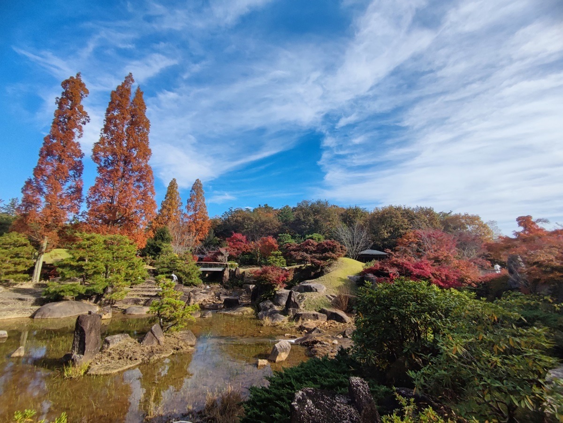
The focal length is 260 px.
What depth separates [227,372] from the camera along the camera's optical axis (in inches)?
247

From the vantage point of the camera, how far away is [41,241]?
14.0 m

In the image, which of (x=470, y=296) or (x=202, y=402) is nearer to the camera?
(x=470, y=296)

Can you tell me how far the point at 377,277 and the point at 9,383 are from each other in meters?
12.2

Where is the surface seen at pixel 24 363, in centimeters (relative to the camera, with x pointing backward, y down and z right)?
(-626, 361, -611)

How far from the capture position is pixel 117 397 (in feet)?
16.3

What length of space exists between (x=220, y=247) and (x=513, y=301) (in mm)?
29175

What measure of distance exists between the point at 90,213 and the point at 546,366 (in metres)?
17.1

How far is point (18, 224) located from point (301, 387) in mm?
17610

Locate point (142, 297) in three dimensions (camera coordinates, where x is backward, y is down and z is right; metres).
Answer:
(-14.70, 4.82, -7.77)

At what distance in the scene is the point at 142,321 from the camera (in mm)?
10812

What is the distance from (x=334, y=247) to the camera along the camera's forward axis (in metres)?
16.8

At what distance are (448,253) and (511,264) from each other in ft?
7.61

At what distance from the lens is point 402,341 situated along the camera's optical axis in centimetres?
366

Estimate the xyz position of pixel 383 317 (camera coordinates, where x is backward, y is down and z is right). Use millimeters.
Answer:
(-3750, 1511, 1454)

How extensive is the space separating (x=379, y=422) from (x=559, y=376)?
2.73 metres

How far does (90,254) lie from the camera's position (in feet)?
36.8

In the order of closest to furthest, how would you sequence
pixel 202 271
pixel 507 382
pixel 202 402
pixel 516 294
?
1. pixel 507 382
2. pixel 516 294
3. pixel 202 402
4. pixel 202 271

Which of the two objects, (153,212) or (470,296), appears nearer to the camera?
(470,296)

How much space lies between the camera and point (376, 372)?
366 cm

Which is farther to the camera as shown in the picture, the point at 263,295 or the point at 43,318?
the point at 263,295

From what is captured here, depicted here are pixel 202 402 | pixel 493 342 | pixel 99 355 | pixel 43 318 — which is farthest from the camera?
pixel 43 318

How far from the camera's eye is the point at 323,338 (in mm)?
8766
